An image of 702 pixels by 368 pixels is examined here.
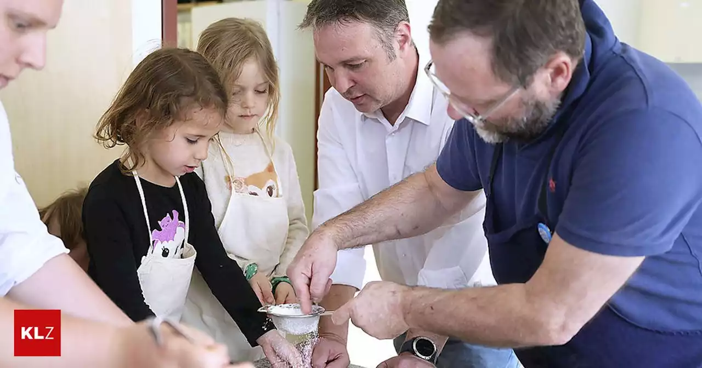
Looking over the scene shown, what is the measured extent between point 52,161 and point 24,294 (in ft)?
2.43

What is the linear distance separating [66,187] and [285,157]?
20.6 inches

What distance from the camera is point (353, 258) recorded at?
1.51m

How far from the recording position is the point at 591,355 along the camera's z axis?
93 centimetres

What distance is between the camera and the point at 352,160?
1502 mm

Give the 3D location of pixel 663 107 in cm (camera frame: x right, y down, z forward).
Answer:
(40, -10, 79)

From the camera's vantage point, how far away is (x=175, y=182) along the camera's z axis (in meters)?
1.31

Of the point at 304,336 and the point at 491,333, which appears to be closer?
the point at 491,333

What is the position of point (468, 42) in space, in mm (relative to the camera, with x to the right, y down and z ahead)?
(161, -195, 863)

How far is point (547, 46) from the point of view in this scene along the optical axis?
0.84 meters

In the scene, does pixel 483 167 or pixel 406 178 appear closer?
pixel 483 167

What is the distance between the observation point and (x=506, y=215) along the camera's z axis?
1.06 meters

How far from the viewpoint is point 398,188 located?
1.30 m

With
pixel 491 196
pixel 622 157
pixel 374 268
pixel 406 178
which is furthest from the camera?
pixel 374 268

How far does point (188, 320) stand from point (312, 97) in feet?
5.46

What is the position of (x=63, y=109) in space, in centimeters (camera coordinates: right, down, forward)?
(-66, -17, 144)

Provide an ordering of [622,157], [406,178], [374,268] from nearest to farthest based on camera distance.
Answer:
[622,157] → [406,178] → [374,268]

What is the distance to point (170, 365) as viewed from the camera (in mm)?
556

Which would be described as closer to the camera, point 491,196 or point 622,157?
point 622,157

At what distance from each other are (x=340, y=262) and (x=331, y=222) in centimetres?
24

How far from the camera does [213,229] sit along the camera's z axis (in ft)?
4.44

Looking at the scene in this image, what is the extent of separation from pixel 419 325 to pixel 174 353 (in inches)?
18.9

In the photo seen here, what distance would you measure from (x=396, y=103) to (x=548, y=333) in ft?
2.43
